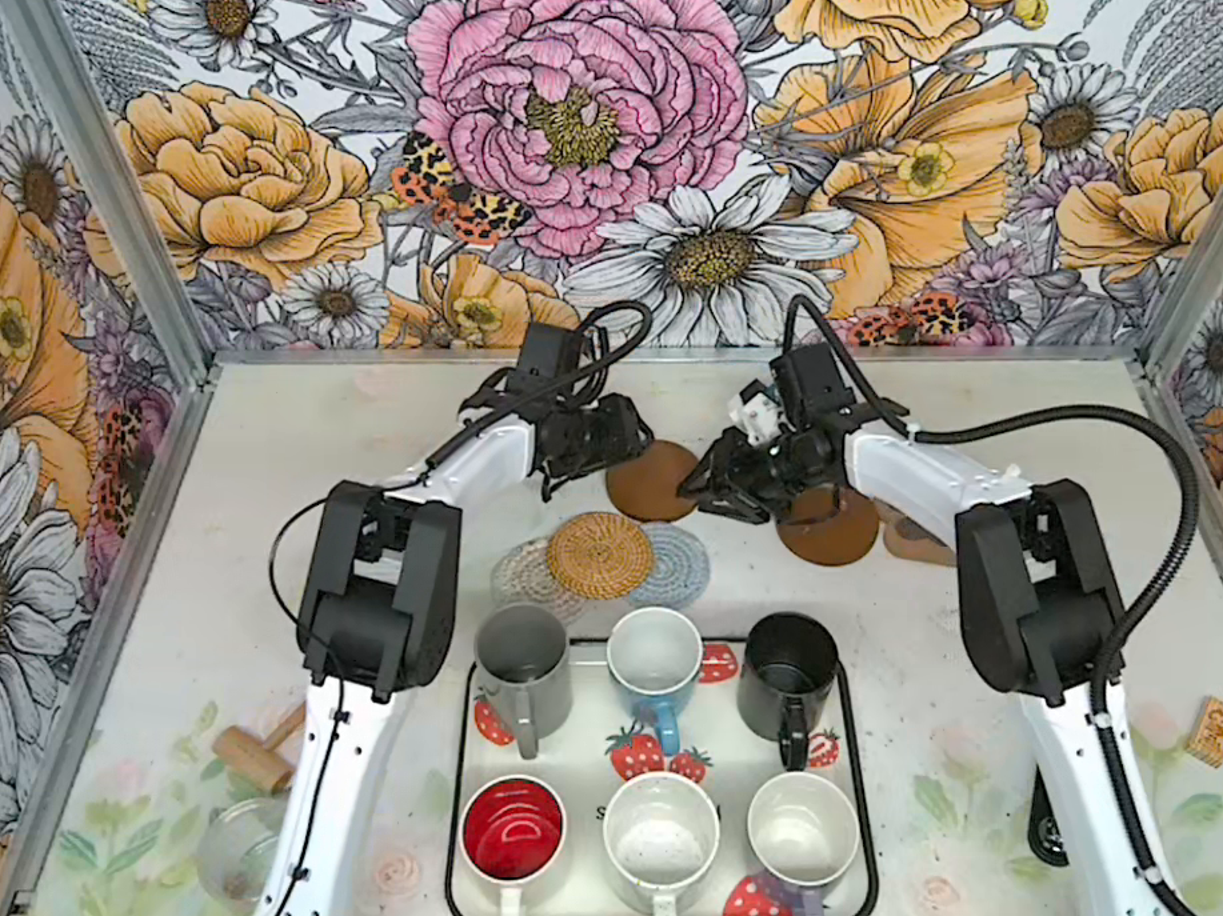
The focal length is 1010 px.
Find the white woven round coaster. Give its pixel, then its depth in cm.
(519, 576), 103.2 cm
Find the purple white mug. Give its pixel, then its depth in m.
(803, 828), 0.862 m
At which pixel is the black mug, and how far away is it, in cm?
(788, 668), 95.0 cm
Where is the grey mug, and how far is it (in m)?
(524, 684), 0.849 m
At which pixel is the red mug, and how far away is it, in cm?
(512, 828), 84.5 cm
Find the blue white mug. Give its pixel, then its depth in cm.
(654, 654), 91.3 cm
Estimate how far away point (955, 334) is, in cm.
128.3
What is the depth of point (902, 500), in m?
0.80
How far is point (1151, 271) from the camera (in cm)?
120.7
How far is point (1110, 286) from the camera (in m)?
1.23
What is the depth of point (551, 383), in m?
0.94
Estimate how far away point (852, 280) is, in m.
1.21
